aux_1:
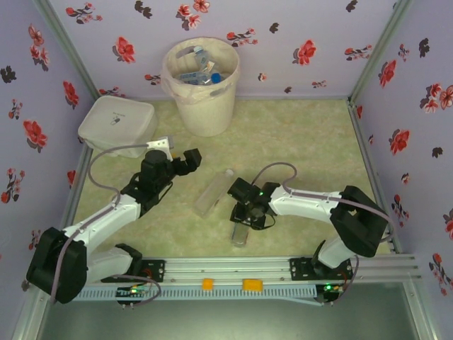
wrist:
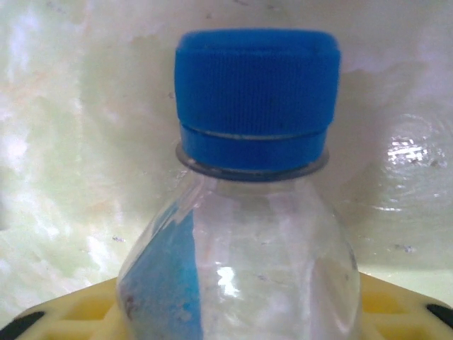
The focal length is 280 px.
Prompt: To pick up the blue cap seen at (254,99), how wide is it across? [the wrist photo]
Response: Roughly 2 in.

